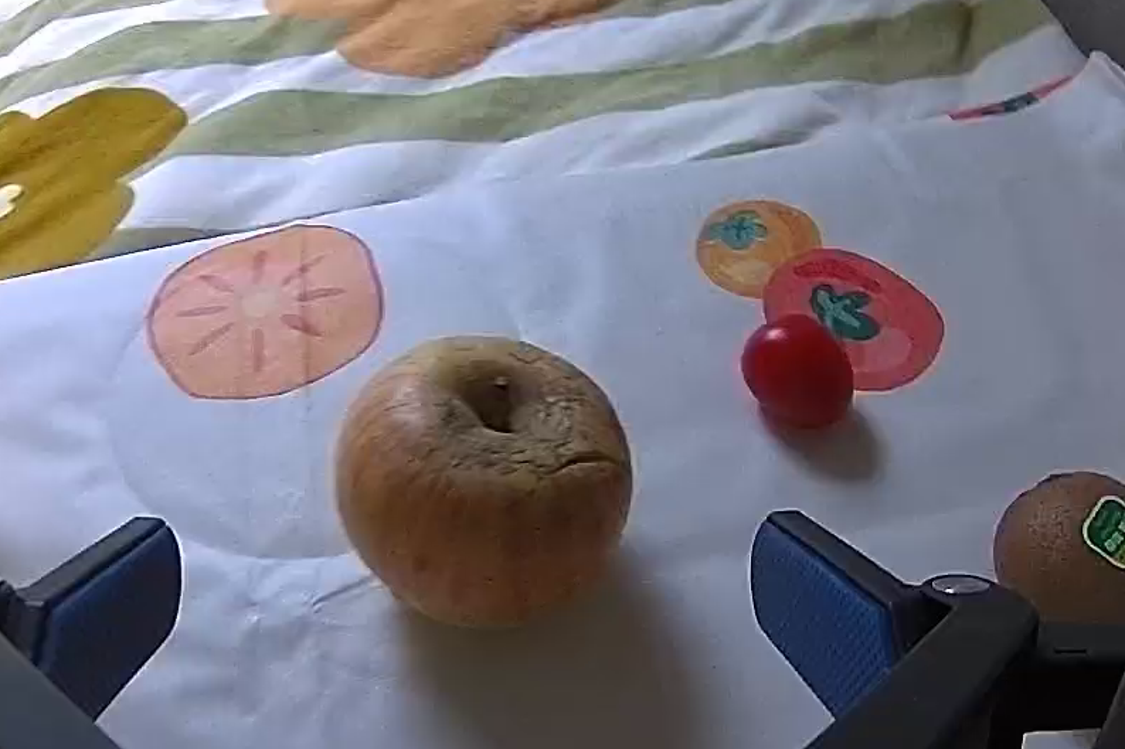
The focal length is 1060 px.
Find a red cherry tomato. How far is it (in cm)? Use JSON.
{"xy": [794, 361], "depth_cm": 29.3}
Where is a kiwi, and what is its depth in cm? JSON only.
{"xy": [1069, 540], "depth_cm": 22.4}
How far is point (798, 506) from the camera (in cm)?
28.2
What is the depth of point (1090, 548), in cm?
22.0
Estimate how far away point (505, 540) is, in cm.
22.8
